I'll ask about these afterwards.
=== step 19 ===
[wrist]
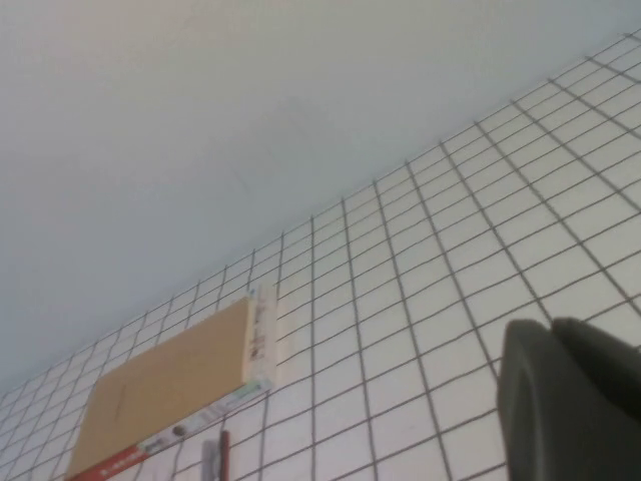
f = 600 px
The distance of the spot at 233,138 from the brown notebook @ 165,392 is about 12.4 inches.
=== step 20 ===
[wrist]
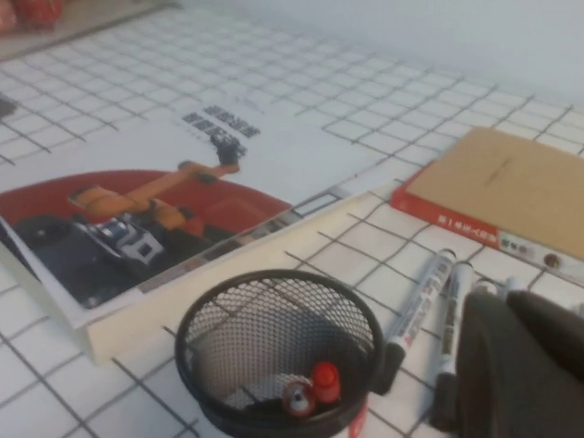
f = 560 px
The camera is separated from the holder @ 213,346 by 10.6 inches.
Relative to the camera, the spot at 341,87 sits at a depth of 29.6 inches.
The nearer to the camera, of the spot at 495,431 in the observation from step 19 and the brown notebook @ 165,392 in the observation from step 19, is the spot at 495,431 in the observation from step 19.
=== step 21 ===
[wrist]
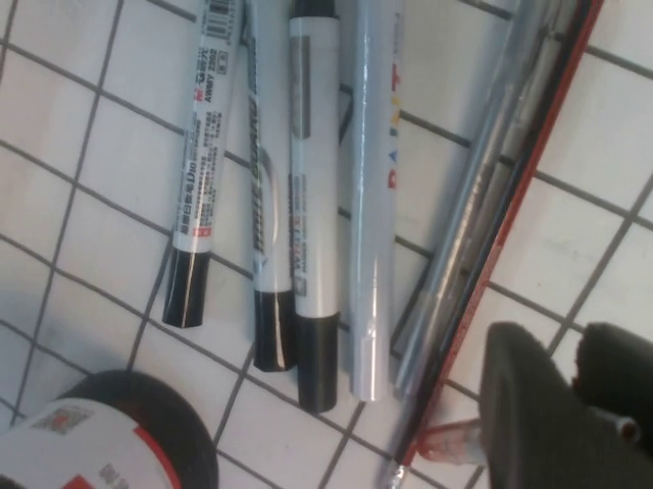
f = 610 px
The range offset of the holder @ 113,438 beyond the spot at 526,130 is 1.3 inches.
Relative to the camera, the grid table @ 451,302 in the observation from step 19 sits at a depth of 19.1 inches.
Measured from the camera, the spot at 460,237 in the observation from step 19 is 21.8 inches away.
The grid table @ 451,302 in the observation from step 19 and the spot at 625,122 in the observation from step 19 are 9.4 inches apart.
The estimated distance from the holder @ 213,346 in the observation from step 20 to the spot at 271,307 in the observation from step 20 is 1.4 inches.
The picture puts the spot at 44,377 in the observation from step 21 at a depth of 11.3 inches.
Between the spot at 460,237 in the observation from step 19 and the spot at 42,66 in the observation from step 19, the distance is 19.6 inches.
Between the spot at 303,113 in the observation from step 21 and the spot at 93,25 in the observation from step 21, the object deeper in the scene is the spot at 93,25 in the observation from step 21.
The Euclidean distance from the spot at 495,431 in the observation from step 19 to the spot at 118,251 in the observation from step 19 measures 24.1 inches.
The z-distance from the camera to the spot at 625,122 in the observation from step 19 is 21.5 inches.
